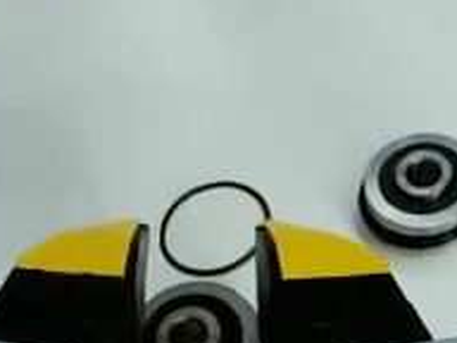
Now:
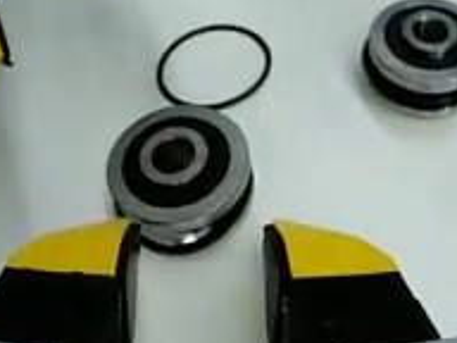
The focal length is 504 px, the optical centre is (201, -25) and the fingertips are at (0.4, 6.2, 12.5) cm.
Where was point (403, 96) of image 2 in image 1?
[403, 240]
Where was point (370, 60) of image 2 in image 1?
[367, 210]
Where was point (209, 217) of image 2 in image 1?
out of view
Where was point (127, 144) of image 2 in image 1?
[141, 324]
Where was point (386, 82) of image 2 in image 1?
[385, 230]
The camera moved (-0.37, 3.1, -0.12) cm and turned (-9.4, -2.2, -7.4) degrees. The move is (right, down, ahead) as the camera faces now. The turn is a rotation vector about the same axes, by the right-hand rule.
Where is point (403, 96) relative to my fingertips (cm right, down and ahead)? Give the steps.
Match in image 1: (403, 240)
Lens distortion: too large to triangulate
Estimated depth: about 14.6 cm
Right of the camera: about 6.3 cm
Down from the camera: about 3.8 cm
Offset = (right, down, depth) - fingertips = (6.3, 3.8, 14.6) - (0.4, 6.2, 12.5) = (5.9, -2.4, 2.1) cm
Between the fingers? no
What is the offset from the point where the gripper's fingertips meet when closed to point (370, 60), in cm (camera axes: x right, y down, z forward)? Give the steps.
Match in image 1: (367, 210)
Lens distortion: too large to triangulate
Estimated depth: about 15.9 cm
Right of the camera: about 5.6 cm
Down from the camera: about 2.8 cm
Offset = (right, down, depth) - fingertips = (5.6, 2.8, 15.9) - (0.4, 6.2, 12.5) = (5.2, -3.4, 3.4) cm
Between the fingers? no
